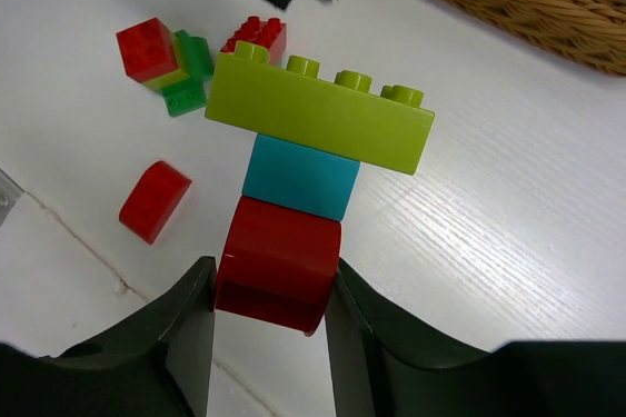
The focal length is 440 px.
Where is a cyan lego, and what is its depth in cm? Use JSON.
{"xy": [290, 175], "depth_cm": 12.9}
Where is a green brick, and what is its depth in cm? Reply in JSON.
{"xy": [338, 118], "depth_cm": 12.4}
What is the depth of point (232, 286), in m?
0.124
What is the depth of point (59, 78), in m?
0.377
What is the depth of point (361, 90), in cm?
12.4
